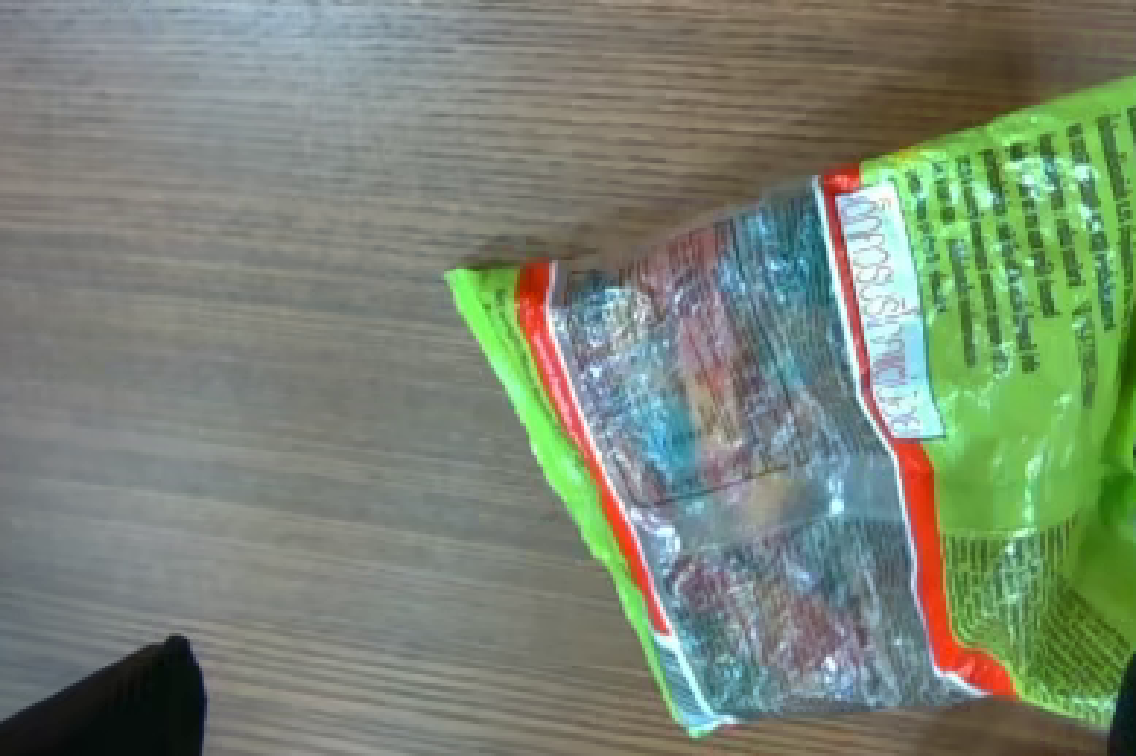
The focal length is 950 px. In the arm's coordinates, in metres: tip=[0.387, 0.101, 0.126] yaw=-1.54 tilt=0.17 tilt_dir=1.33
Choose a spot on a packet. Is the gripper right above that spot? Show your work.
Packet: pixel (836, 392)
Spot straight below the gripper: (745, 323)
Error right in the picture: about 0.020 m
Error up in the picture: about -0.011 m
Picture right, in the arm's axes = (cos(yaw), sin(yaw)) = (cos(-1.54), sin(-1.54)) = (0.031, -1.000)
Picture up, in the arm's axes = (-sin(yaw), cos(yaw)) = (1.000, 0.031)
Move = error right * picture right + error up * picture up = 0.020 * (0.031, -1.000) + (-0.011) * (1.000, 0.031) = (-0.010, -0.020) m
New position = tip + move = (0.387, 0.101) + (-0.010, -0.020) = (0.377, 0.081) m
Distance to move = sqrt((-0.010)^2 + (-0.020)^2) = 0.022 m
Lined up (within 0.02 m)? 0.022 >= 0.02, so no
